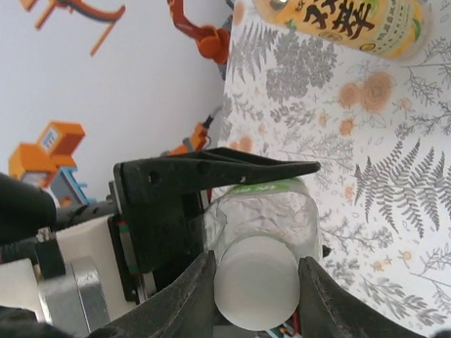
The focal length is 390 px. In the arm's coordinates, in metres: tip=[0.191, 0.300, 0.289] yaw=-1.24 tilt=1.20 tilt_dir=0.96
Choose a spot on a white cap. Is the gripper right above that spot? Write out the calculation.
White cap: at (256, 282)
Spot straight below the gripper: (258, 261)
Error right in the picture: about 0.005 m
Error up in the picture: about -0.007 m
Picture right, in the arm's axes = (cos(yaw), sin(yaw)) = (cos(-1.24), sin(-1.24)) = (0.325, -0.946)
Picture up, in the arm's axes = (-sin(yaw), cos(yaw)) = (0.946, 0.325)
Move = error right * picture right + error up * picture up = 0.005 * (0.325, -0.946) + (-0.007) * (0.946, 0.325) = (-0.005, -0.007) m
Goal = tip + move = (0.191, 0.300) + (-0.005, -0.007) = (0.186, 0.293) m
Distance to move = sqrt((-0.005)^2 + (-0.007)^2) = 0.009 m
Lined up (within 0.02 m)? 0.009 < 0.02, so yes
